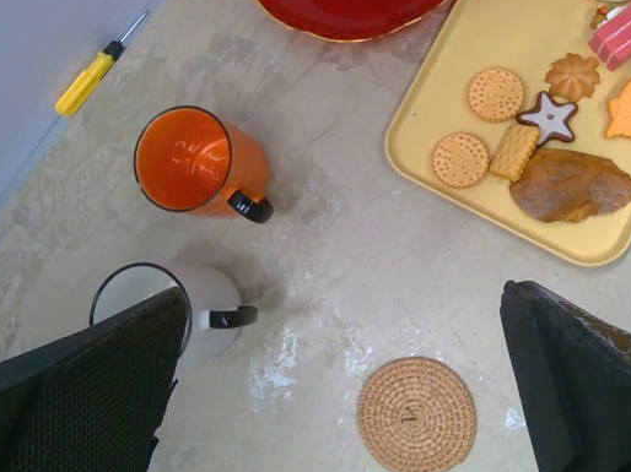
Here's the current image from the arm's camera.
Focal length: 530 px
Q1. If a banner gradually covered the image from the top down, which of the white mug near (217, 315) or the orange mug near (200, 162) would be hidden first?
A1. The orange mug

Q2. If the gripper is at the image centre, which way, right or left, must it move in the image to reach the white mug near (217, 315)?
A2. Left

Q3. Stitching this image onto the right end of a panorama, would the orange mug near (200, 162) sit nearer the stitch line than the far edge?
A3. Yes

Q4. If the photo were mistakenly rotated 180 degrees and then flipped left-to-right, which side of centre would the orange mug near (200, 162) be on, right or left?
A4. Left

